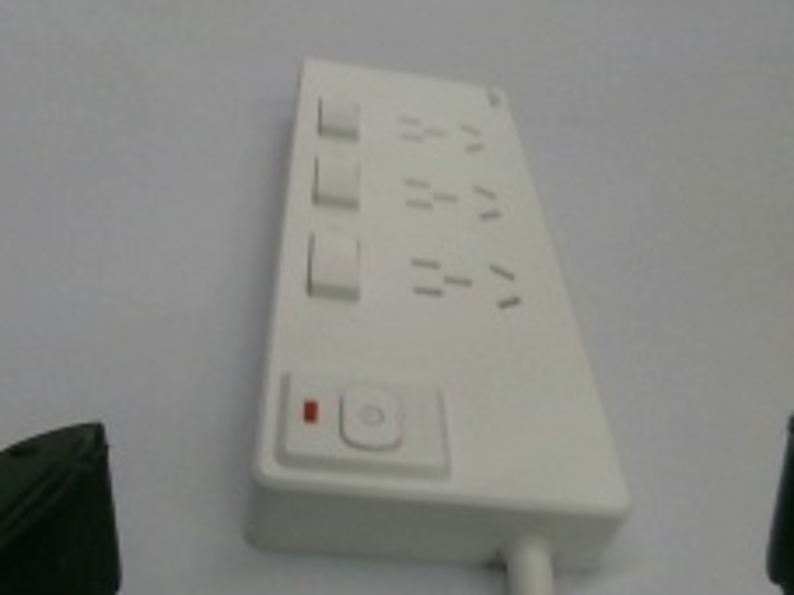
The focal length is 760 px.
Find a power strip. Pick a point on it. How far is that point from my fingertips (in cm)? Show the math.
Where the fingertips would meet: pixel (433, 453), depth ≈ 11.2 cm
Power strip: pixel (438, 453), depth ≈ 16.9 cm
Ahead = object depth - fingertip depth = 16.9 - 11.2 = 5.7 cm
Right of the fingertips ≈ 0.7 cm
Down from the fingertips ≈ 0.3 cm
Straight-line distance = √(ahead² + right² + down²) = √(5.7² + 0.7² + 0.3²) = 5.8 cm
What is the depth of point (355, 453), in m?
0.165
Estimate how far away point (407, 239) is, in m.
0.225
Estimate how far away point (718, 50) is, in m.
0.472
